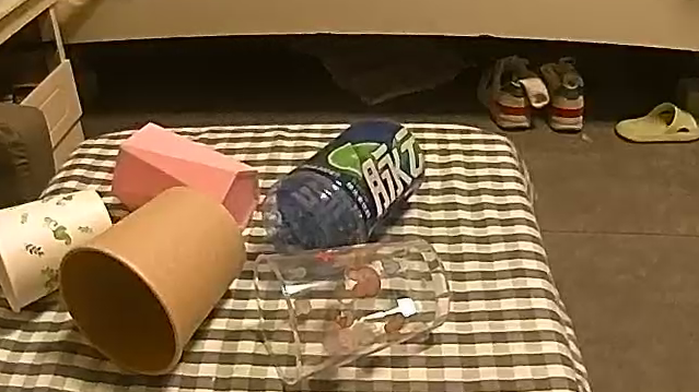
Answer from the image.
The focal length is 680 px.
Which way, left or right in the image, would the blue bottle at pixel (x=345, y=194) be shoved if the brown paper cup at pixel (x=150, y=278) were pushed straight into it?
Right
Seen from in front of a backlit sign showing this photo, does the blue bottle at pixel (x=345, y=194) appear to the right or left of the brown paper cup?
Right
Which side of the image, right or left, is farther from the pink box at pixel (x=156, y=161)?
Right
